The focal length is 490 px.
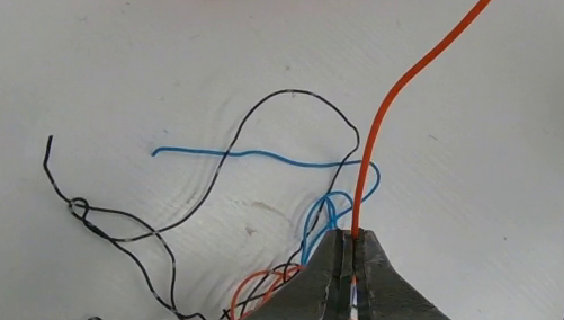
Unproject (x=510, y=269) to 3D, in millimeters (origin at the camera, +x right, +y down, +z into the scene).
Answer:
(165, 80, 324)

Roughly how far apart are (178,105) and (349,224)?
12.1 cm

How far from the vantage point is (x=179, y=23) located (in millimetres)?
287

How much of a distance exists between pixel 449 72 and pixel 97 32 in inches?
8.91

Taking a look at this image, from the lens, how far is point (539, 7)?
380mm

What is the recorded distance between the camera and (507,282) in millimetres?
322

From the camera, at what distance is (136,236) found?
0.852 ft

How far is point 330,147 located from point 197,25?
4.10 inches

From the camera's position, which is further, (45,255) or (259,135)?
(259,135)

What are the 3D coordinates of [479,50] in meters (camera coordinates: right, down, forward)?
(0.149, -0.083, 0.350)

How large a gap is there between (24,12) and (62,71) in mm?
34

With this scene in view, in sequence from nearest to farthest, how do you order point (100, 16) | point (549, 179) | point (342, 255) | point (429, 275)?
point (342, 255) < point (100, 16) < point (429, 275) < point (549, 179)

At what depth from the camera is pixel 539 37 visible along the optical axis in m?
0.374

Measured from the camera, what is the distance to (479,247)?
31.9 centimetres

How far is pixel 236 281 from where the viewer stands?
10.59 inches

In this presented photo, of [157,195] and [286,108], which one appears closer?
[157,195]

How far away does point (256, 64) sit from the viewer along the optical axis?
29.6cm

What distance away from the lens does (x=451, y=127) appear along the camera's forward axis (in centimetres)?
33.0

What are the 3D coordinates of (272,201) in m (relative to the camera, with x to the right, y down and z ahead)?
(-0.004, 0.024, 0.283)

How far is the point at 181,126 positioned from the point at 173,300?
0.093 metres

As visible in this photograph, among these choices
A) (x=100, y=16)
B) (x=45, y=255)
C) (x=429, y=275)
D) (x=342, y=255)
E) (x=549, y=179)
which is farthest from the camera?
(x=549, y=179)

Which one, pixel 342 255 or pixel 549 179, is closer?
pixel 342 255

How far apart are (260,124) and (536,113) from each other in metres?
0.224
